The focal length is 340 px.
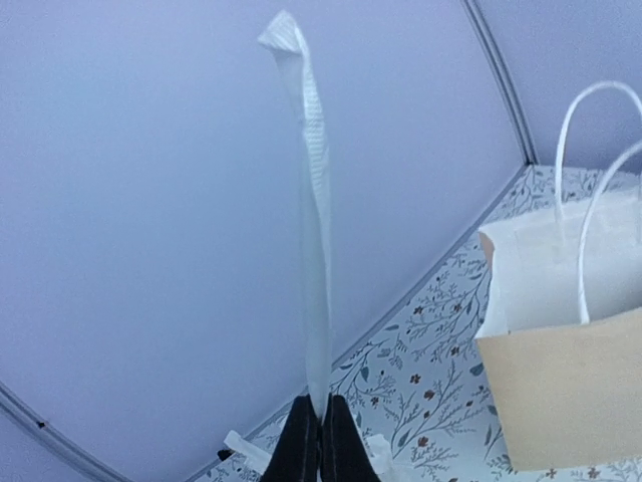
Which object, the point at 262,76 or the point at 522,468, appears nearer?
the point at 522,468

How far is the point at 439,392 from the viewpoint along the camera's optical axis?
0.433 metres

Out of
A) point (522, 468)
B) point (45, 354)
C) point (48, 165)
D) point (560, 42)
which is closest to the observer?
point (522, 468)

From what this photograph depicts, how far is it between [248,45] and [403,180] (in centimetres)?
35.9

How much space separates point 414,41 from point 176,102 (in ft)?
1.507

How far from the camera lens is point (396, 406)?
45.3 centimetres

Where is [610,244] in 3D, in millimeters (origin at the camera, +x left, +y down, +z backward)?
(-229, 6, -200)

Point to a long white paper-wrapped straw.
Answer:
[316, 252]

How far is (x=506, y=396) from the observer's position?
0.205 m

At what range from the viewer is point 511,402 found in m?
0.207

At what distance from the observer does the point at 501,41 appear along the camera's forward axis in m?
0.631

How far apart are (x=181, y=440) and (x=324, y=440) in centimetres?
59.6

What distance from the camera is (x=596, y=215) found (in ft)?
0.676

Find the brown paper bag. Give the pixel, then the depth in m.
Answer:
(562,386), 0.177 m

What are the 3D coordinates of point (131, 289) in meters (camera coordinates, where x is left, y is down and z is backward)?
(0.270, 0.078, -0.444)

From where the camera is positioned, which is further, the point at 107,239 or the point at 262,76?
the point at 262,76

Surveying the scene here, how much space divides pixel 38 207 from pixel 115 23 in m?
0.281

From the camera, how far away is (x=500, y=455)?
0.308 m

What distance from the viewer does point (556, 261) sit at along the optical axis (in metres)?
0.221
